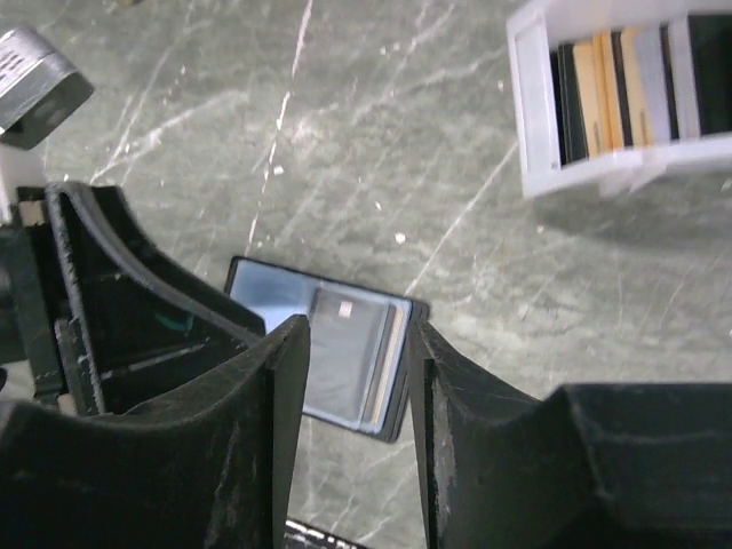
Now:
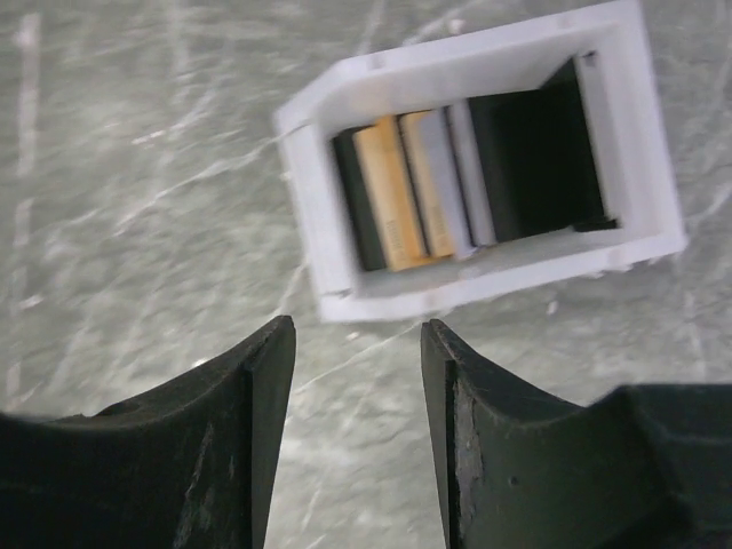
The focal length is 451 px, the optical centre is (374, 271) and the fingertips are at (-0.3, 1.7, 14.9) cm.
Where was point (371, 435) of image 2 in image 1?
[544, 324]
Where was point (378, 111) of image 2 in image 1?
[597, 23]
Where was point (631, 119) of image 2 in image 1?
out of view
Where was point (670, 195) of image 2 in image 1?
out of view
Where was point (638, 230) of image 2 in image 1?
out of view
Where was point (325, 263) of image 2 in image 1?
[532, 145]
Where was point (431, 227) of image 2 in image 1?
[634, 125]
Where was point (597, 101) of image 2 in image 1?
out of view
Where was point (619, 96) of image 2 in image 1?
out of view
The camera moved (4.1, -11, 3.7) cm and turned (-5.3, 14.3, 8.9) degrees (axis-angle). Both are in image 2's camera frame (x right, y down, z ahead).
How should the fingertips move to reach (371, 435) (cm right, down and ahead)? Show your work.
In image 1: (544, 324)
Lens distortion: small
Without the rotation = (544, 324) rotated by (5.3, -14.3, -8.9) degrees = (427, 263)
Parallax in y = 263 - 435 = -172 px
Pixels from centre = 263 - 271 = -8 px
Depth = (focal length * move down - pixels from centre * move ahead) / parallax = (451 * (-11) - (-8) * 3.7) / (-172) = (-4961 - (-29.6)) / (-172) = -4931.4 / (-172) = 28.7 cm
Right of the camera = (x - centre x) * depth / focal length = (371 - 374) * 28.7 / 451 = -0.2 cm
Down from the camera = (y - centre y) * depth / focal length = (435 - 271) * 28.7 / 451 = 10.4 cm
Offset = (right, down, depth) - fingertips = (-0.2, 10.4, 28.7) - (-0.3, 1.7, 14.9) = (0.1, 8.7, 13.8) cm
Between the fingers? no
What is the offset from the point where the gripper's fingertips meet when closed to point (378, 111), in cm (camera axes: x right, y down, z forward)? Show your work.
In image 1: (597, 23)
Lens distortion: small
Without the rotation = (597, 23) rotated by (5.3, -14.3, -8.9) degrees = (437, -35)
Parallax in y = -35 - 111 = -146 px
Pixels from centre = -35 - 271 = -306 px
Depth = (focal length * move down - pixels from centre * move ahead) / parallax = (451 * (-11) - (-306) * 3.7) / (-146) = (-4961 - (-1132.2)) / (-146) = -3828.8 / (-146) = 26.2 cm
Right of the camera = (x - centre x) * depth / focal length = (378 - 374) * 26.2 / 451 = 0.2 cm
Down from the camera = (y - centre y) * depth / focal length = (111 - 271) * 26.2 / 451 = -9.3 cm
Offset = (right, down, depth) - fingertips = (0.2, -9.3, 26.2) - (-0.3, 1.7, 14.9) = (0.5, -11.0, 11.3) cm
Between the fingers? no
